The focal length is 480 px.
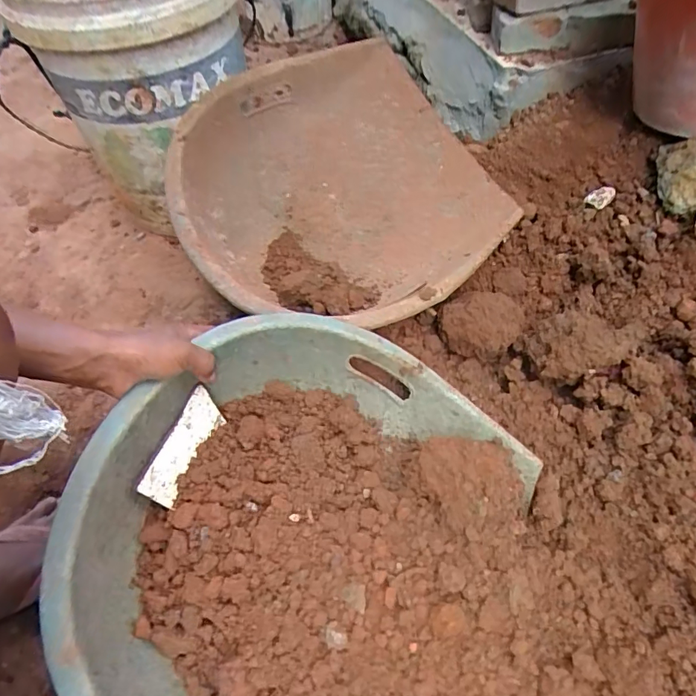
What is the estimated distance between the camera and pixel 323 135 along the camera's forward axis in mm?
740

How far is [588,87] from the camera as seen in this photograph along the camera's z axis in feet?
2.505

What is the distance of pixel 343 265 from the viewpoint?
71.7 cm

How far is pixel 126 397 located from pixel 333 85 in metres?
0.540

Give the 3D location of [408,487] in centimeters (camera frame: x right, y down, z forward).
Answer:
(6.4, 14.8, 51.0)

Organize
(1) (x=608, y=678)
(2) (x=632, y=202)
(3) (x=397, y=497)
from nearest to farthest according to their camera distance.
(1) (x=608, y=678), (3) (x=397, y=497), (2) (x=632, y=202)

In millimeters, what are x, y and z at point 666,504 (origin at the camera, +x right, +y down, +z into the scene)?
(298, 146, 452)

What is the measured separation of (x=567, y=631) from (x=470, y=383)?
266mm

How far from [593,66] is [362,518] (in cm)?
76.2

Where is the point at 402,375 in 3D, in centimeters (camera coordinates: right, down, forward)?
(6.4, 3.2, 56.2)

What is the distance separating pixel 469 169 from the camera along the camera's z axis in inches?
28.11

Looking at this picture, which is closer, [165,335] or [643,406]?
[165,335]

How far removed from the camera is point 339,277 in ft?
2.317

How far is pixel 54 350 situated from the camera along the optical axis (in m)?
0.415

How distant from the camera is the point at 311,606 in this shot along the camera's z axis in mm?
423

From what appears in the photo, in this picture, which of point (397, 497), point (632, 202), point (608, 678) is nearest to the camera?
point (608, 678)

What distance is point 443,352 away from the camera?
0.631m

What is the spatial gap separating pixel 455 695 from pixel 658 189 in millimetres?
643

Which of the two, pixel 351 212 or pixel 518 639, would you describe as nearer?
pixel 518 639

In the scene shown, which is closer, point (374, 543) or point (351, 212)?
point (374, 543)

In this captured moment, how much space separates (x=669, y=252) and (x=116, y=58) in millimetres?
727

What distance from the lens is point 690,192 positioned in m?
0.610

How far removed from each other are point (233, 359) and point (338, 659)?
30.1 centimetres
